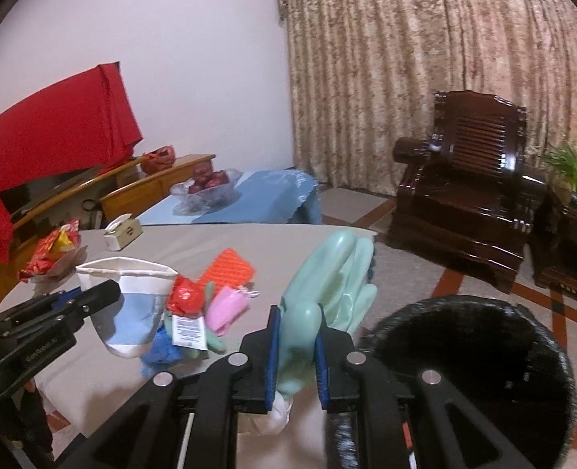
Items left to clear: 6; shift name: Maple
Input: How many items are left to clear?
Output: There are 6 items left to clear.
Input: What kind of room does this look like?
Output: It looks like a room in a home, with patterned curtains and a tiled floor.
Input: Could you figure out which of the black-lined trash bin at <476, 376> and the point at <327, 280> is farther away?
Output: The black-lined trash bin
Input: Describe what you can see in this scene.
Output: Black robot grippers reach over a pale table, with one holding a pale green crumpled item and another near a white and blue one. A small heap of colourful crumpled items lies on the table, and an open bin with a black liner stands beside it. Further back there are a dark carved wooden chair, a red cloth and a light blue covered surface.
